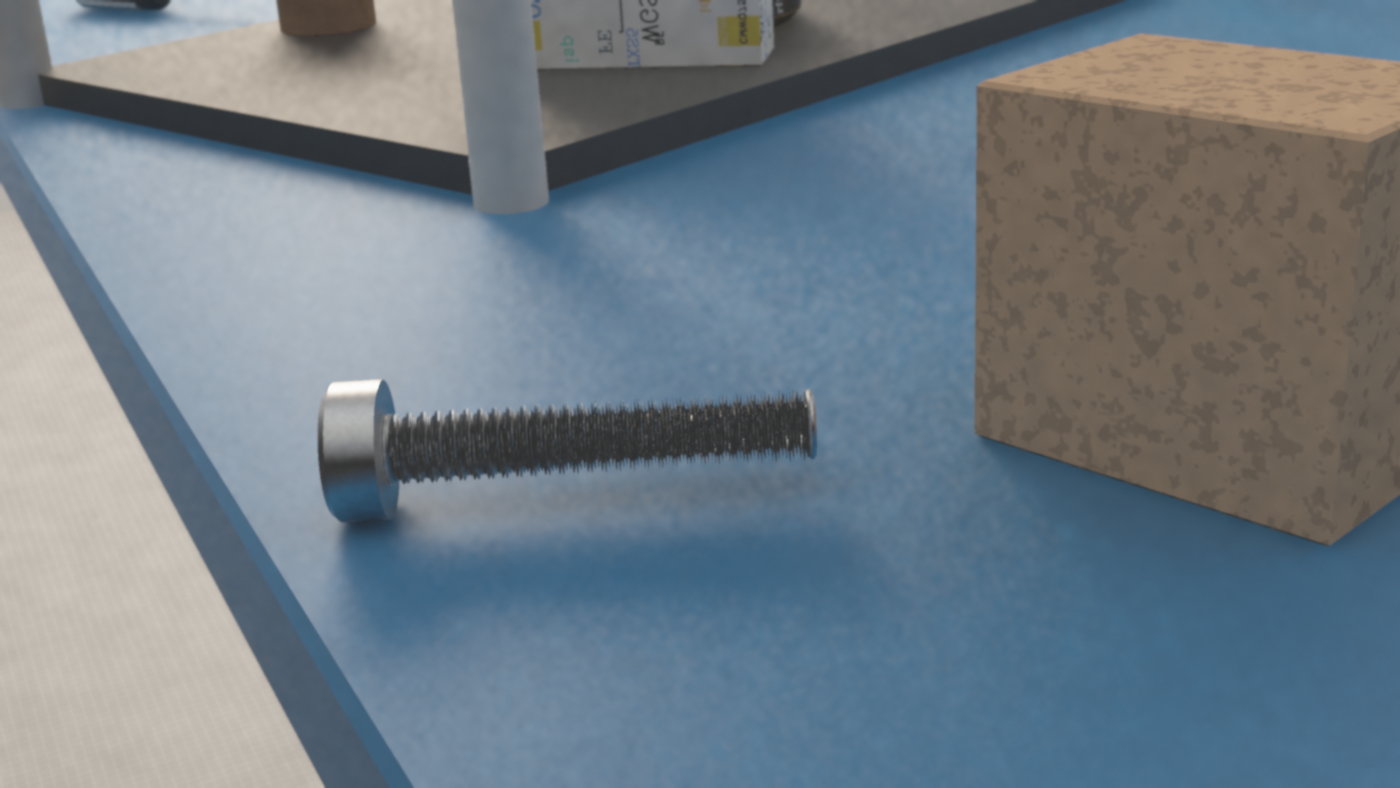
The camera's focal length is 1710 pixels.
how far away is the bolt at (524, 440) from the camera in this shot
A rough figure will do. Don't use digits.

Twenty-seven centimetres.

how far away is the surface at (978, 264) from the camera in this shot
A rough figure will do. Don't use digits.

Twenty-nine centimetres.

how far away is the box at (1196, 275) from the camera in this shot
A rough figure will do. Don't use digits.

Twenty-six centimetres.

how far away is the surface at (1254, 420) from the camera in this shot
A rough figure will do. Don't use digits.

Twenty-six centimetres.

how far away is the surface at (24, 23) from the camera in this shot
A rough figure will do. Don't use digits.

Fifty-nine centimetres.

